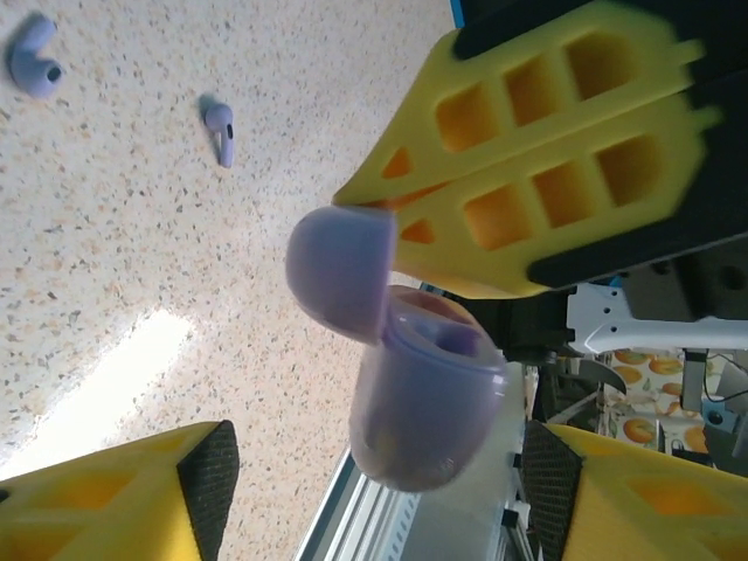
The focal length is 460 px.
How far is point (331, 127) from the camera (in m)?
0.341
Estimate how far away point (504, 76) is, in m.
0.080
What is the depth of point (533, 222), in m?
0.080
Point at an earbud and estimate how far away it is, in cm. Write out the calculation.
Location: (219, 117)
Edge pixels: (217, 104), (221, 165)
Span in the image = √((221 − 217)² + (165 − 104)²) = 61 px
Actual span ≈ 3.1 cm
Distance = focal length × actual span / span in the image = 460 × 3.1 / 61 = 23.4 cm
